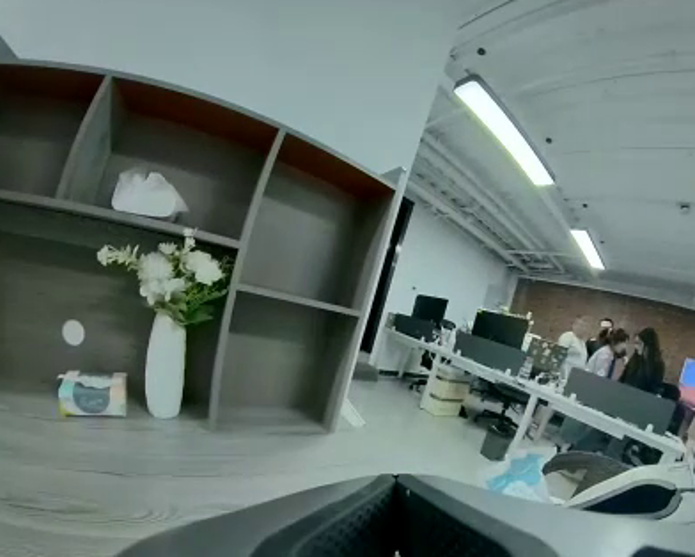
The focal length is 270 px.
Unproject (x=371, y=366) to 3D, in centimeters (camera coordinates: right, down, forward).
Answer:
(30.9, 118.6, 348.7)

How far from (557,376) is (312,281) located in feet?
7.77

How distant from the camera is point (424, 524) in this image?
58 mm

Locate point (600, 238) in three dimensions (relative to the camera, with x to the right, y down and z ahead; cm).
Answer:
(354.9, -81.3, 293.0)

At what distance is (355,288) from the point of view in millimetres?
601

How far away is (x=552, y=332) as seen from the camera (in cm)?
411.4

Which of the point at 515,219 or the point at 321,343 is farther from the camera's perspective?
the point at 515,219

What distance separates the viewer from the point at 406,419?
7.777 feet

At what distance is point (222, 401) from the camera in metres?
0.53

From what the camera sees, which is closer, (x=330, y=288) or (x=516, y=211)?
(x=330, y=288)

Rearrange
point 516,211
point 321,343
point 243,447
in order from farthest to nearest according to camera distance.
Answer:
point 516,211
point 321,343
point 243,447

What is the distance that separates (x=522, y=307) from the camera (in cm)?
480.4

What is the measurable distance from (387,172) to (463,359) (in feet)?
7.54

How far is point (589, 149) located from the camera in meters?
1.79

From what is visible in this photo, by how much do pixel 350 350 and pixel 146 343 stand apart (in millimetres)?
419

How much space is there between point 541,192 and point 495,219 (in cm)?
133.9

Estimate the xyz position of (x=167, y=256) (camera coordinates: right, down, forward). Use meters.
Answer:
(-0.288, -0.047, 0.412)

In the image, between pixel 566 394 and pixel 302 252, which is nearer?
pixel 302 252

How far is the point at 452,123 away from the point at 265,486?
2.88m

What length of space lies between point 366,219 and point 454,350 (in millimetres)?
2397

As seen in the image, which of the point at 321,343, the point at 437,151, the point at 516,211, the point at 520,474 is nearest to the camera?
the point at 520,474

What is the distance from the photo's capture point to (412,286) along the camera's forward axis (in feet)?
13.05

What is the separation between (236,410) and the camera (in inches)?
20.71
